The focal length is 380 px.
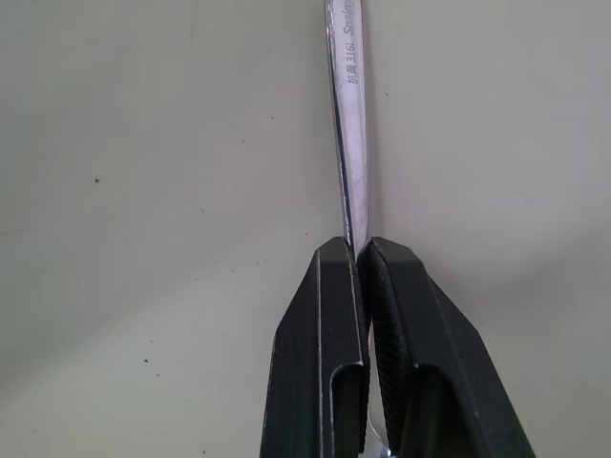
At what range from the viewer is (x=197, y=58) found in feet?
0.38

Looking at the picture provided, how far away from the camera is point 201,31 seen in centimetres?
11.7

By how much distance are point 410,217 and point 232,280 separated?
54mm

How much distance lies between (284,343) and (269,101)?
73mm

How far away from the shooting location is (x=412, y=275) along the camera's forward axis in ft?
0.24

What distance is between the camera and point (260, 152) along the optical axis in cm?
11.0

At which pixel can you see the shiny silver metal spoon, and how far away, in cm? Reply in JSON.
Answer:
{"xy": [348, 125], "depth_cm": 10.2}

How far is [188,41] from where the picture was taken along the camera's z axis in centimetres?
11.8

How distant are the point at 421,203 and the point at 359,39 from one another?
4.8 cm

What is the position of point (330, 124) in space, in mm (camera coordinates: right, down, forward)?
(9, -29, 106)

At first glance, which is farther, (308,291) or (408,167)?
(408,167)

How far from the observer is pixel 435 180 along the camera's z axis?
0.344 feet

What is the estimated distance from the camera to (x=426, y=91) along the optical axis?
0.351 ft

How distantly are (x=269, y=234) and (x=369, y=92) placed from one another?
49 millimetres

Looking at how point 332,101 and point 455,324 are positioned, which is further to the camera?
point 332,101

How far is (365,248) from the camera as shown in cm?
9.6

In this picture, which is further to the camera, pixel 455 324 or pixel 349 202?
pixel 349 202

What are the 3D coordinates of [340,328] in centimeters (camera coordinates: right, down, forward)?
(0.7, 1.7, 6.4)
